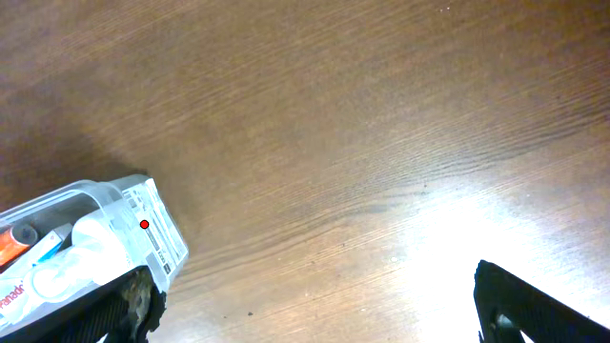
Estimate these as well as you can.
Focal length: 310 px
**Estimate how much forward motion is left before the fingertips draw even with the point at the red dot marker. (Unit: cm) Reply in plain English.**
The point at the red dot marker lies ahead of the gripper tips, along the gripper axis, by 16.9 cm.

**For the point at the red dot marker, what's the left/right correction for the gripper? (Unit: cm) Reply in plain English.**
I need to move sideways to line up with the point at the red dot marker, and the move is 14.9 cm to the left.

